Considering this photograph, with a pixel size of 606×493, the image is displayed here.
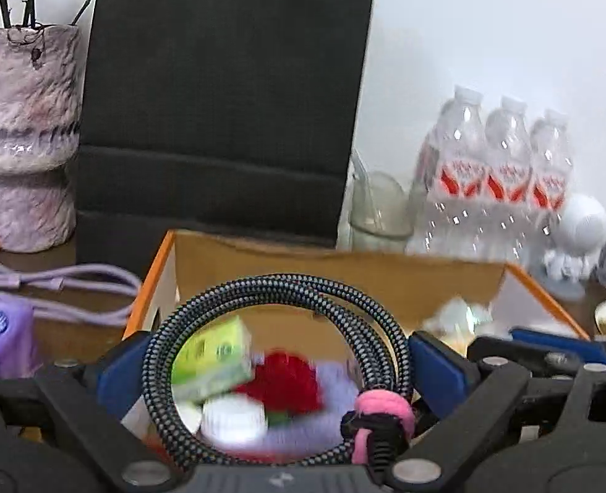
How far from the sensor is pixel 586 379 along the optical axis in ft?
0.276

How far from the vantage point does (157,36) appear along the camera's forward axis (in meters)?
0.365

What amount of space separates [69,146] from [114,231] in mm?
106

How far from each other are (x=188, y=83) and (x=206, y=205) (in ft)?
0.375

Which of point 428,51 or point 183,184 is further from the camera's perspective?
point 428,51

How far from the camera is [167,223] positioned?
42.5 cm

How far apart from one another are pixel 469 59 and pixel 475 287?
269mm

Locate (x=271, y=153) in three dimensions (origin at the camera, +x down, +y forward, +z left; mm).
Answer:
(-83, 410, 28)

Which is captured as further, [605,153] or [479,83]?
[605,153]

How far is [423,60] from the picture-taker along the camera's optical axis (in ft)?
1.615

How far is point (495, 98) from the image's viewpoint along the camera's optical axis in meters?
0.512

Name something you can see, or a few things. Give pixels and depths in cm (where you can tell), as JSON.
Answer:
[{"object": "pink tie", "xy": [381, 407]}, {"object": "black paper bag", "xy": [224, 95], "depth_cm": 39.0}, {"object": "open cardboard box", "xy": [335, 259], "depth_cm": 40.8}, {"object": "coiled braided cable", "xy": [279, 296]}, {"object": "white cap", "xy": [233, 420], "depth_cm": 25.5}, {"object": "green packet", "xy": [217, 355], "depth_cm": 28.2}]

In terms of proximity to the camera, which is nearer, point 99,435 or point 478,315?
point 99,435

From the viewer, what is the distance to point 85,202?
16.02 inches

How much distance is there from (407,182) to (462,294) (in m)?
0.173

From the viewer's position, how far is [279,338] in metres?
0.389

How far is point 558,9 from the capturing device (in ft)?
1.530

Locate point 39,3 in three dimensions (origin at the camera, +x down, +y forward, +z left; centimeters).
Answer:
(-28.6, 42.8, 31.2)
